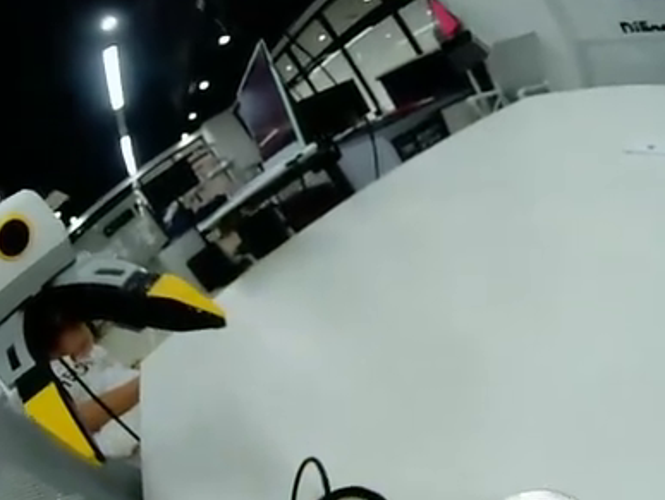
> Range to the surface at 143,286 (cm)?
About 18.1 cm.
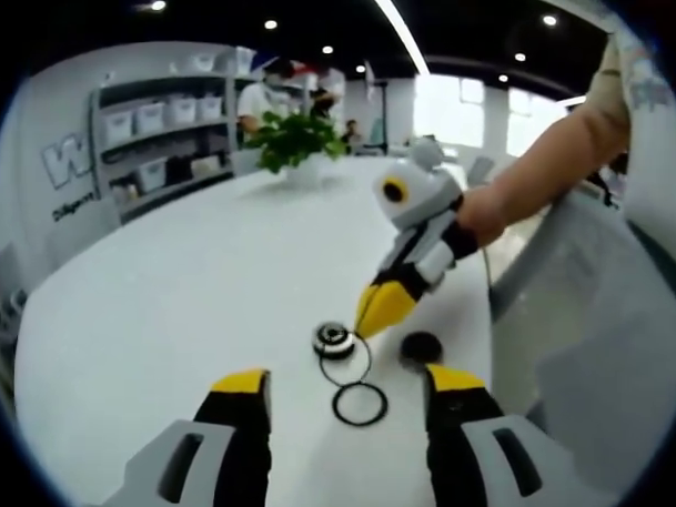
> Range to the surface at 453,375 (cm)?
About 8.7 cm.
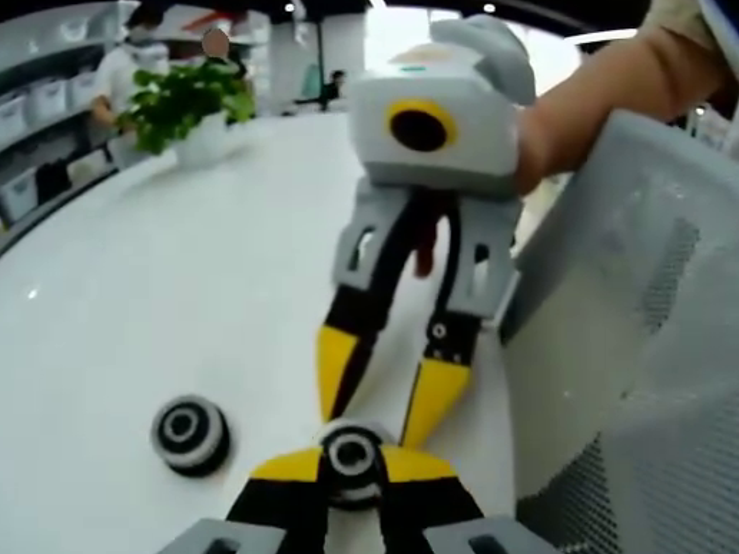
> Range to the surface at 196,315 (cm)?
About 21.2 cm.
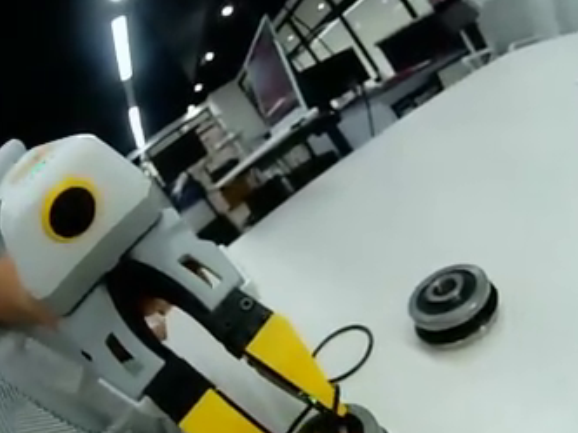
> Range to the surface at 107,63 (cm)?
About 281.4 cm.
